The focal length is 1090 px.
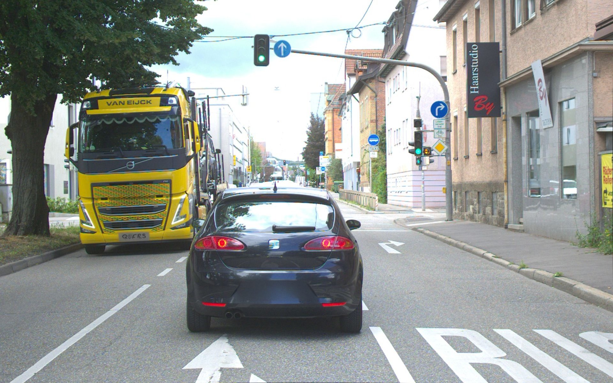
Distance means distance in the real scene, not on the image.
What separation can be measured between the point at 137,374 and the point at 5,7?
17689 millimetres

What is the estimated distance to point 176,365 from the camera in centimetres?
906

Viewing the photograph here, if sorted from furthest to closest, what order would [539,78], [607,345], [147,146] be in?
[539,78], [147,146], [607,345]

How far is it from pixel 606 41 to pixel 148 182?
10.6m

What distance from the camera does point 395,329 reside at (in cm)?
1140

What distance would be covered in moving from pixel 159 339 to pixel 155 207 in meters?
13.4

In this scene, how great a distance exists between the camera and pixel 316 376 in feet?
28.3

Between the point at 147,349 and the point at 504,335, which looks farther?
the point at 504,335

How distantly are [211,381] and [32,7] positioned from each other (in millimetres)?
16742

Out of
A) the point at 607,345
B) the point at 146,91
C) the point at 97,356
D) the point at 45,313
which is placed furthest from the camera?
the point at 146,91

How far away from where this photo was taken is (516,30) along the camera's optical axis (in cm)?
2887

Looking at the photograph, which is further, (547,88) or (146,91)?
(146,91)

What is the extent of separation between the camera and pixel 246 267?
1003 cm

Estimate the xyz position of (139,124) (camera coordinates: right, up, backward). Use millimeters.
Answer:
(-3627, 1374, -24089)

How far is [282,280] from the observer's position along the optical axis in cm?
992

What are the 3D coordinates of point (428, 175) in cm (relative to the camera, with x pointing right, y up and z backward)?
(588, 60, -5197)

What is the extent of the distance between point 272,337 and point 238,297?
2.85ft

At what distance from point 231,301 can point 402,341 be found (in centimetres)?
180

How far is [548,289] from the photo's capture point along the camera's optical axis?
52.4 ft

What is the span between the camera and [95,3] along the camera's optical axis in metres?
25.5

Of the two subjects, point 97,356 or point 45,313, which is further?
point 45,313

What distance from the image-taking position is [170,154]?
23922 mm

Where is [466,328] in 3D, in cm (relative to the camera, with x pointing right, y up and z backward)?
(174, -150, -1172)
